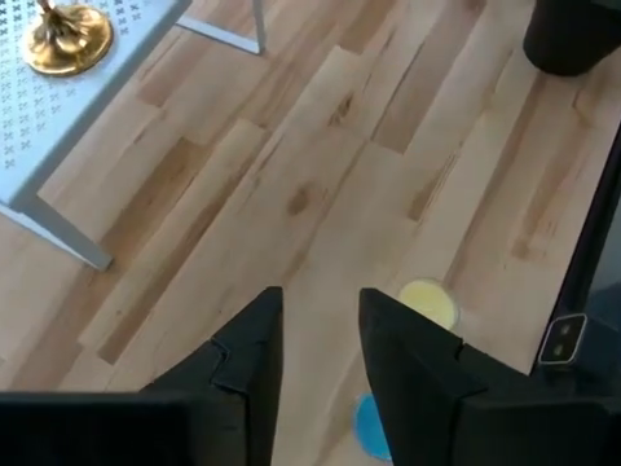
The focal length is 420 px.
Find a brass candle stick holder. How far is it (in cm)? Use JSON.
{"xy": [69, 34], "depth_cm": 29.6}
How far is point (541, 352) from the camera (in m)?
0.351
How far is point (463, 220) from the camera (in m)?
0.411
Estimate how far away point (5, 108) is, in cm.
29.2
